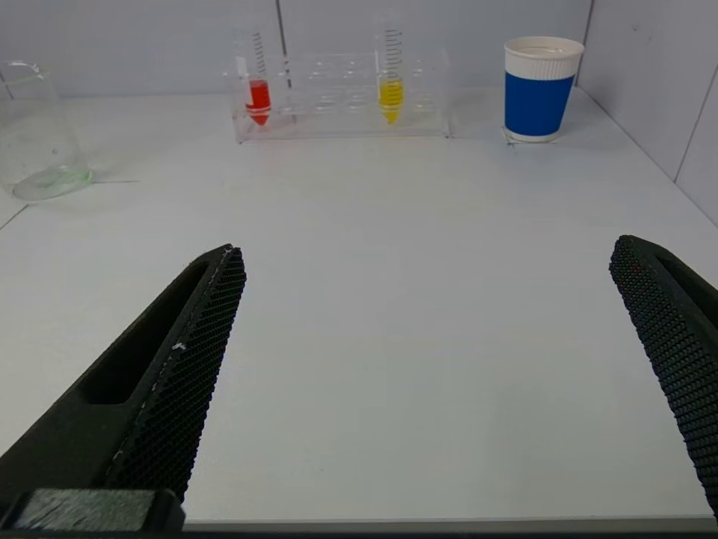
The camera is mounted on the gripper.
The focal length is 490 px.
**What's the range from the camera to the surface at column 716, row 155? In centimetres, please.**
Roughly 36.0 centimetres

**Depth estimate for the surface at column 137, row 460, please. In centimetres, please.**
Roughly 7.4 centimetres

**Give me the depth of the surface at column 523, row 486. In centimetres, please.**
Roughly 21.1 centimetres

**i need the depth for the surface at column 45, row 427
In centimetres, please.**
Roughly 7.5 centimetres

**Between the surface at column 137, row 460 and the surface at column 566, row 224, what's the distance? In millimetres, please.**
Roughly 365 millimetres

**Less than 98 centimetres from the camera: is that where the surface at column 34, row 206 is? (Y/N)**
Y

